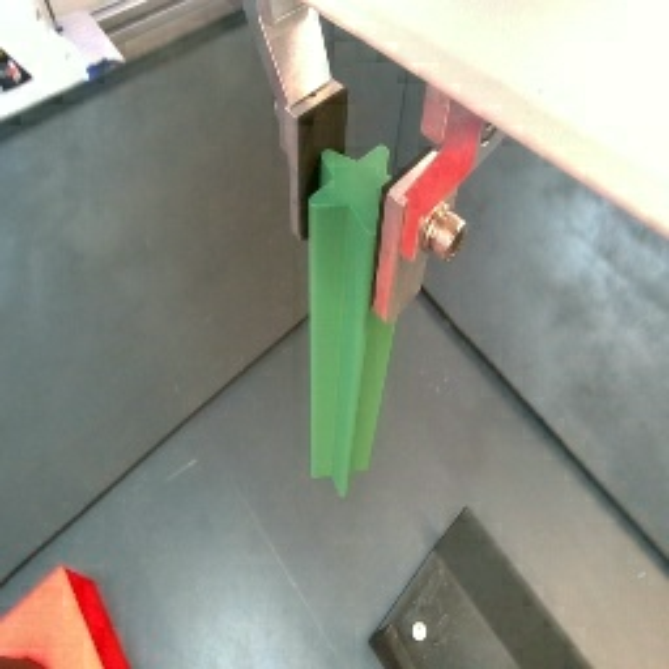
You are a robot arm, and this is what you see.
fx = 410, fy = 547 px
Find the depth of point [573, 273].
0.376 m

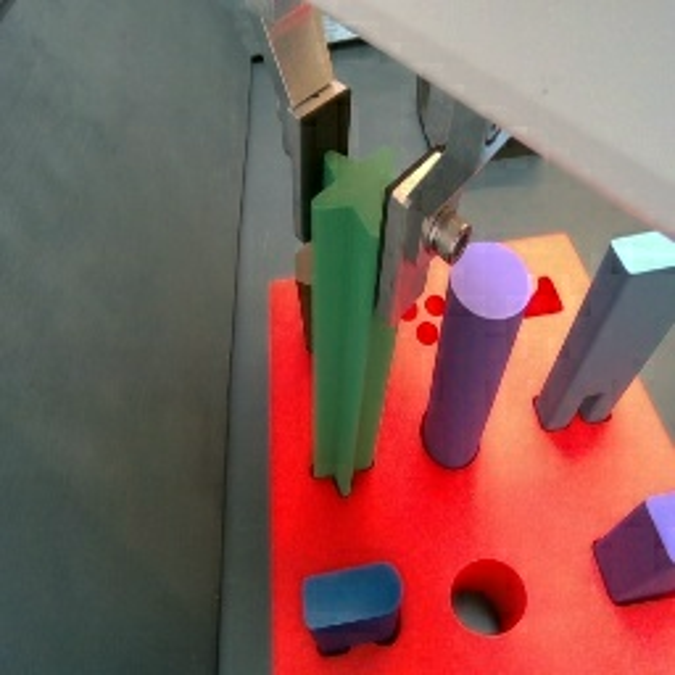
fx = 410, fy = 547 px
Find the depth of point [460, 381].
0.188 m

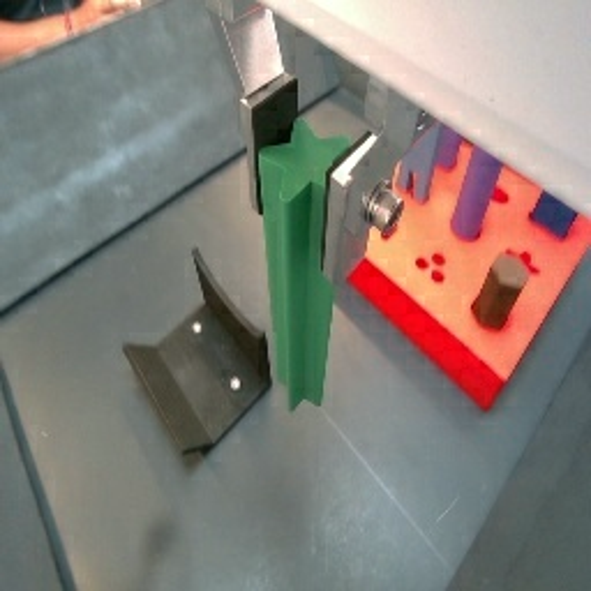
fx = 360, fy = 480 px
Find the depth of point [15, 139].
0.471 m

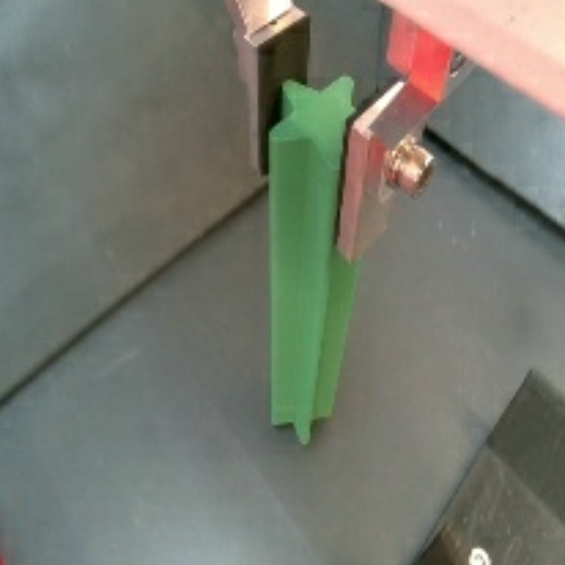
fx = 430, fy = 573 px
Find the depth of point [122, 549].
0.225 m

